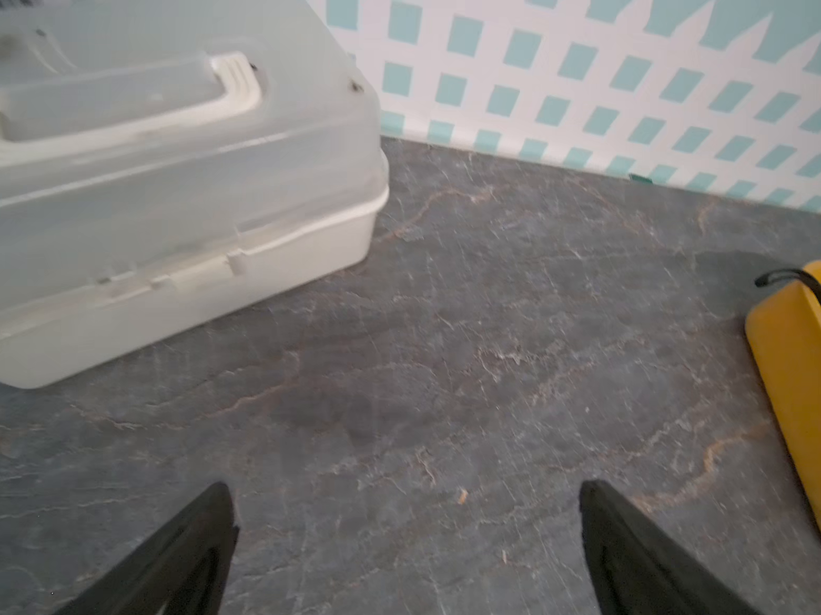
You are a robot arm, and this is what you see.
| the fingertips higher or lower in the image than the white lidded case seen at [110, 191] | lower |
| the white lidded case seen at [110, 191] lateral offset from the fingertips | left 13 centimetres |
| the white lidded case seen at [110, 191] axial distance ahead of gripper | 10 centimetres |
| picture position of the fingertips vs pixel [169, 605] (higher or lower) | higher |
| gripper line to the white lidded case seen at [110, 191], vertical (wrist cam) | up 6 centimetres |
